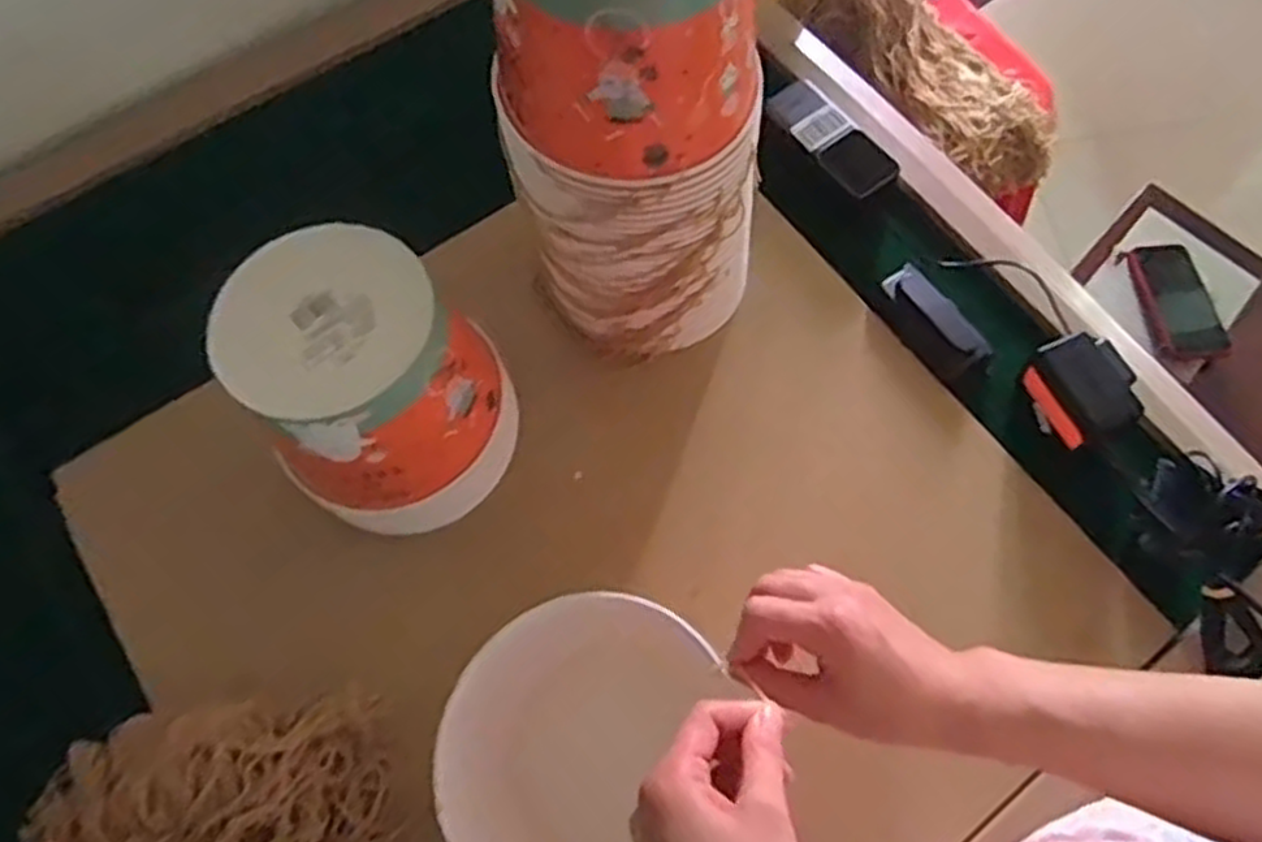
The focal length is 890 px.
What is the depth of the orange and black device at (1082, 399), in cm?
67.9
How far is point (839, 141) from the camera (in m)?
0.767
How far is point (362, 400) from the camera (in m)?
0.543
